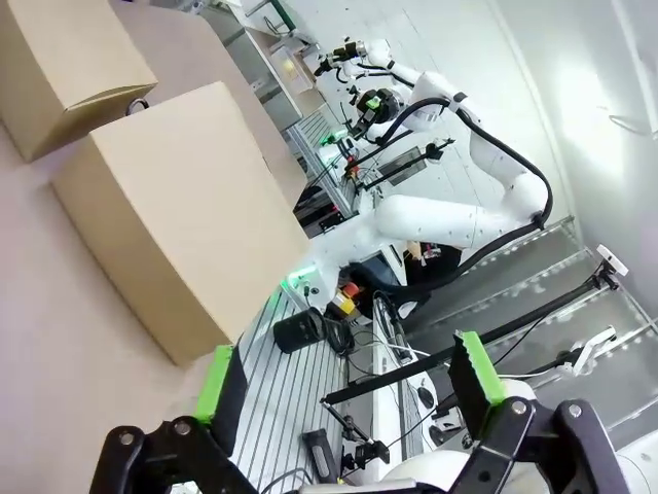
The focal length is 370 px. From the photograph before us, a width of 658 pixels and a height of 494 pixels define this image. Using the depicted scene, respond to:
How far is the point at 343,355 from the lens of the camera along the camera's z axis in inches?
43.51

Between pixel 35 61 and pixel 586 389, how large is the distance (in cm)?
337.7

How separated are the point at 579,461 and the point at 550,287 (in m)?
3.721

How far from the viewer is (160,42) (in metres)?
0.612

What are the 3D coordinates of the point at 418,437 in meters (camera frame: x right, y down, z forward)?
(0.280, 0.577, 1.041)

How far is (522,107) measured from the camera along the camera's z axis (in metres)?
3.058

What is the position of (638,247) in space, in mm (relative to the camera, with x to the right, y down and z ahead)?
(2609, -41, 2361)

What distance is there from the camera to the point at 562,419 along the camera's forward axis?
0.083 m

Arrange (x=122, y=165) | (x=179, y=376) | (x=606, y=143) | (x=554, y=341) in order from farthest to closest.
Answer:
(x=554, y=341) → (x=606, y=143) → (x=179, y=376) → (x=122, y=165)

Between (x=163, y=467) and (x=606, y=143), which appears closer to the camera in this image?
(x=163, y=467)

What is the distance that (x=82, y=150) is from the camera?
0.277 meters

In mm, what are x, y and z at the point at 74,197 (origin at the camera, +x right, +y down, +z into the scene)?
(-249, -54, 303)

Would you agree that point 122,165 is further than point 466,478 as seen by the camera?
Yes

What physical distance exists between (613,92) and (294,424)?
9.301ft

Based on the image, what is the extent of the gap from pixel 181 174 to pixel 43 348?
0.748ft

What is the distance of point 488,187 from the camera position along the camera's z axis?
3.239m

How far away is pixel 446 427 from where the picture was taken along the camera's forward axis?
127.8 centimetres

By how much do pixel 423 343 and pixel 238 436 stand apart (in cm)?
306.5

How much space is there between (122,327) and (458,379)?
32.8 centimetres

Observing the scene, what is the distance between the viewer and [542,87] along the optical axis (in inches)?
111.55

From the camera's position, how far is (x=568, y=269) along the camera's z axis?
3194 millimetres

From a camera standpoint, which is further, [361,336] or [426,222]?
[361,336]

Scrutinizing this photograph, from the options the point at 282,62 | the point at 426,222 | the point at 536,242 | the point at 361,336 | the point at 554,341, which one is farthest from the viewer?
the point at 536,242
